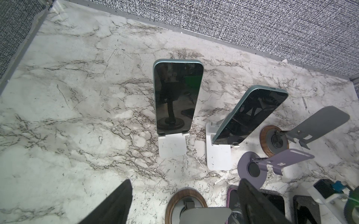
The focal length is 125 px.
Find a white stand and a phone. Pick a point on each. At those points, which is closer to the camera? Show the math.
White stand: pixel (172, 145), depth ≈ 29.5 cm
Phone: pixel (178, 97), depth ≈ 19.8 cm
Compare the depths: 19.8 < 29.5
Closer to the camera: phone
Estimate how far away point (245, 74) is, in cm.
41.0
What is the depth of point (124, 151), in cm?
27.6
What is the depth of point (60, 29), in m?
0.323
